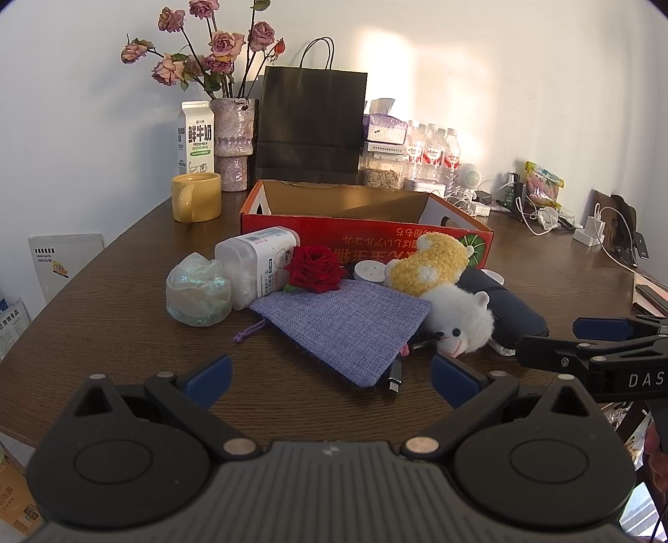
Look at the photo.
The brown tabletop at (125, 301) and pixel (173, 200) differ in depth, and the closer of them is the brown tabletop at (125, 301).
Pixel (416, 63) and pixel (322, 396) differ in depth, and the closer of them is pixel (322, 396).
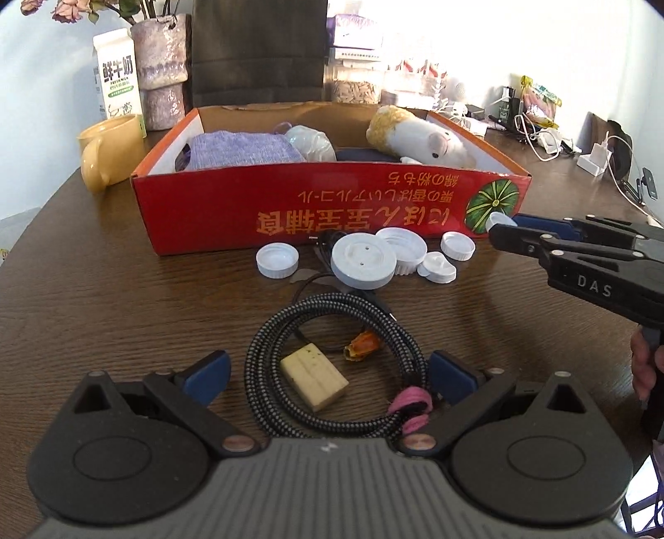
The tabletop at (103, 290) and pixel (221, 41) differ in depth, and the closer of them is the tabletop at (103, 290).
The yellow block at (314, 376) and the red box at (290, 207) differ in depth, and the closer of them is the yellow block.
